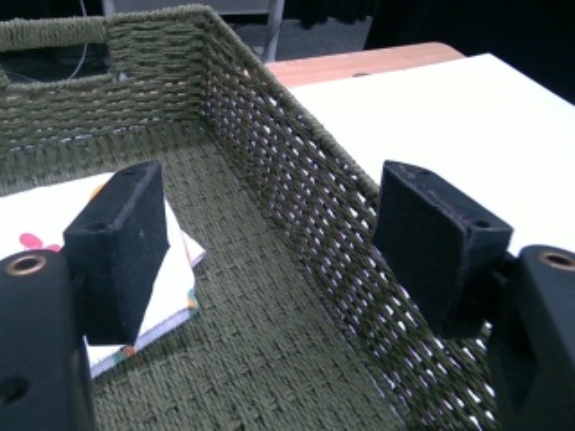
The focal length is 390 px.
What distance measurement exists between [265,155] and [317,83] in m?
0.291

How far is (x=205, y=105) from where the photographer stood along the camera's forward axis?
0.385 meters

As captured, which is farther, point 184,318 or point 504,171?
point 504,171

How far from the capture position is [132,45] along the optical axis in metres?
0.316

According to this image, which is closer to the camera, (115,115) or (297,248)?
(297,248)

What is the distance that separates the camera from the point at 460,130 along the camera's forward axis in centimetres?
50.9

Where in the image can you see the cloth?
(33, 243)

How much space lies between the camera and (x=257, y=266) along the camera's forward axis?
30.2 centimetres

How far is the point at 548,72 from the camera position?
101.9 cm

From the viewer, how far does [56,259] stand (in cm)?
7.1

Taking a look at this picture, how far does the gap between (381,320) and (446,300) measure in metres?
0.165

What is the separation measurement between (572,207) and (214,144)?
0.386 metres

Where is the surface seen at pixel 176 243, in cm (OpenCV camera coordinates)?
(-7.7, 1.9, 26.6)

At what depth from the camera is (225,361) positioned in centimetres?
24.9

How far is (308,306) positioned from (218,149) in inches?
7.21

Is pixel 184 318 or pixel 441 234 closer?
pixel 441 234

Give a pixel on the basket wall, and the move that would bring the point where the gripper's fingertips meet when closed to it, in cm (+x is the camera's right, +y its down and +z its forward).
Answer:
(275, 115), offset (-0.4, -6.6, 17.0)

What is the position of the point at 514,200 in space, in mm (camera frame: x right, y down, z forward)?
(238, -16, 432)

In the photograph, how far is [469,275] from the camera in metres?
0.083
